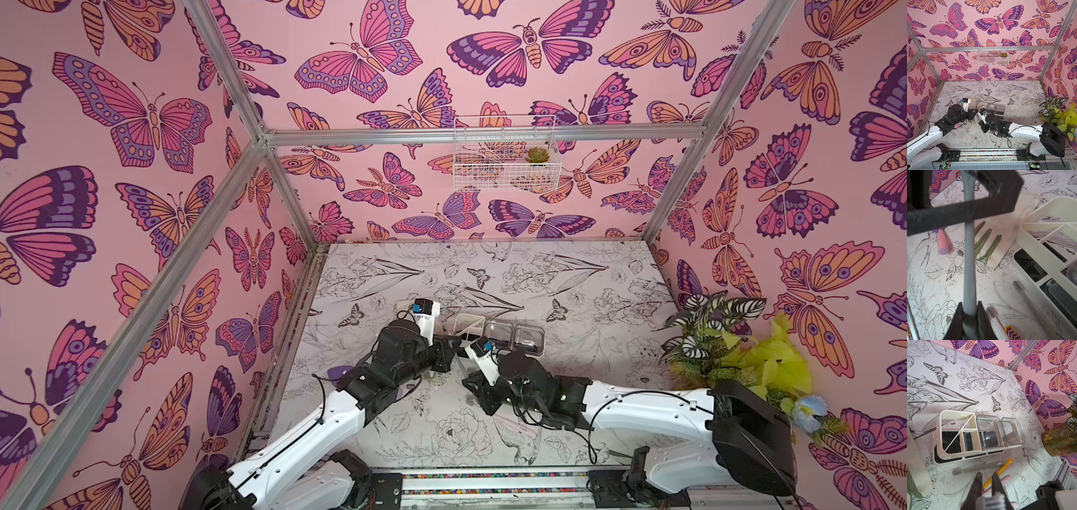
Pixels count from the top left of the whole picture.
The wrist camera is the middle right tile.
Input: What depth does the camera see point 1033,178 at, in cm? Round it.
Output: It's 37 centimetres away.
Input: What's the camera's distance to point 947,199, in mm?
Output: 377 millimetres.
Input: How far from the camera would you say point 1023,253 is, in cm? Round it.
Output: Estimated at 23 centimetres.
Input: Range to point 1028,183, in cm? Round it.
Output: Its depth is about 36 centimetres.
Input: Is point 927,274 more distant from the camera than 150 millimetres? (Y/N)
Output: Y.
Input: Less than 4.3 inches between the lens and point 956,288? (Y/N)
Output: N.
